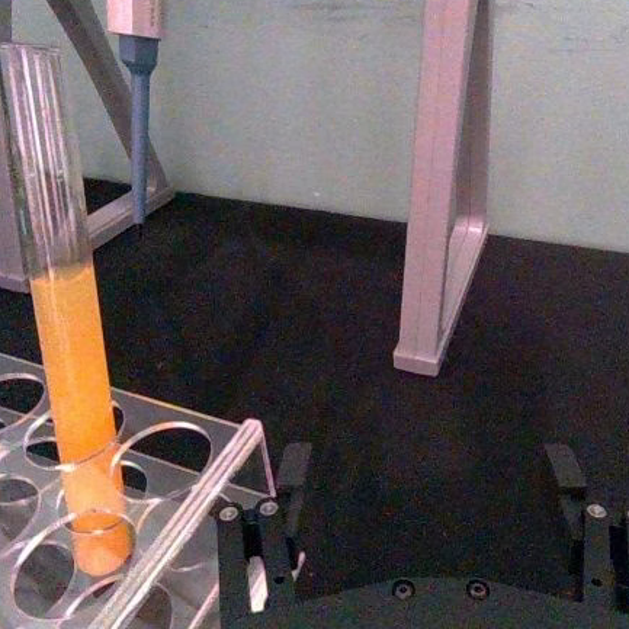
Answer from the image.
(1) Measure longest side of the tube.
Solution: Around 175 mm
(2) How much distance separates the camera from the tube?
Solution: Around 182 mm
